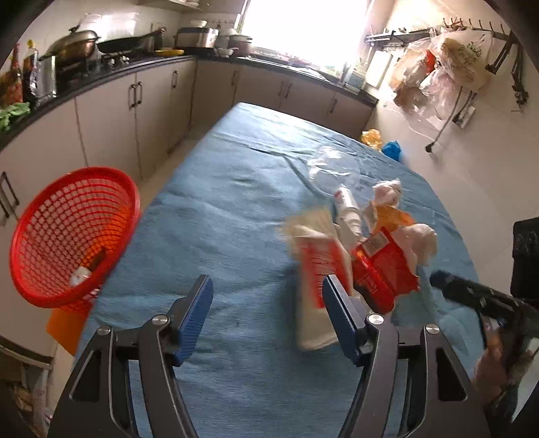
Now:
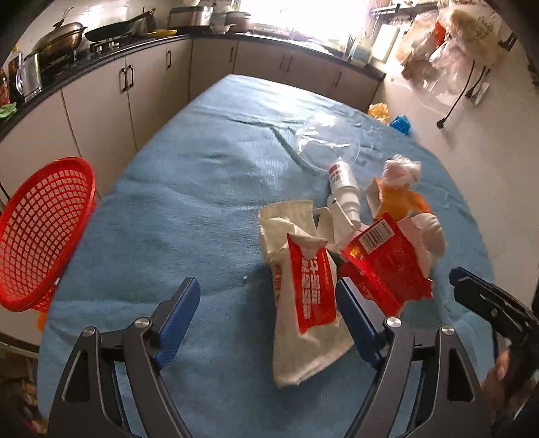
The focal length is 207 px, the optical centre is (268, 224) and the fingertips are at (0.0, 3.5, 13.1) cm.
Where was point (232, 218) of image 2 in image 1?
[264, 230]
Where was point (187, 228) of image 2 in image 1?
[229, 237]
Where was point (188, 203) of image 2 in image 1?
[227, 217]
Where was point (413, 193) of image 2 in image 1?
[401, 212]
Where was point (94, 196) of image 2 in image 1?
[140, 205]
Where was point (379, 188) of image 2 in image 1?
[374, 208]
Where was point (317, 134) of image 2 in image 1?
[325, 165]
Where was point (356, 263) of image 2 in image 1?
[362, 261]
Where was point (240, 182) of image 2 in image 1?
[266, 202]
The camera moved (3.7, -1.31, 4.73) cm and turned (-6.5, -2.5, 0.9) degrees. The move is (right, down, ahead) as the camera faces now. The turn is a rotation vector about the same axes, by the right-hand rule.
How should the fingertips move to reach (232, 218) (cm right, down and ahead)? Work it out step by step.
In image 1: (264, 230)
Lens distortion: small
Corrected for the turn = (264, 230) rotated by (6.5, 2.5, -0.9) degrees = (273, 206)
Disparity in x = 273 - 232 = 41 px
Pixels from centre = 273 - 268 = 5 px
Depth = (focal length · move right - pixels from centre · move ahead) / disparity = (207 · 3.7 - 5 · 4.73) / 41 = (765.9 - 23.65) / 41 = 742.25 / 41 = 18.1 cm
Right of the camera = (x - centre x) · depth / focal length = (232 - 268) · 18.1 / 207 = -3.1 cm
Down from the camera = (y - centre y) · depth / focal length = (218 - 224) · 18.1 / 207 = -0.5 cm
Offset = (right, down, depth) - fingertips = (-3.1, -0.5, 18.1) - (0.0, 3.5, 13.1) = (-3.1, -4.0, 5.0) cm
Between the fingers? no
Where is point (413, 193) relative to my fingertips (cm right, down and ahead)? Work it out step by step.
In image 1: (401, 212)
Lens distortion: too large to triangulate
Depth by eye ≈ 24.4 cm
Right of the camera ≈ 21.1 cm
Down from the camera ≈ -4.5 cm
Offset = (right, down, depth) - fingertips = (21.1, -4.5, 24.4) - (0.0, 3.5, 13.1) = (21.1, -8.0, 11.3) cm
Between the fingers? no
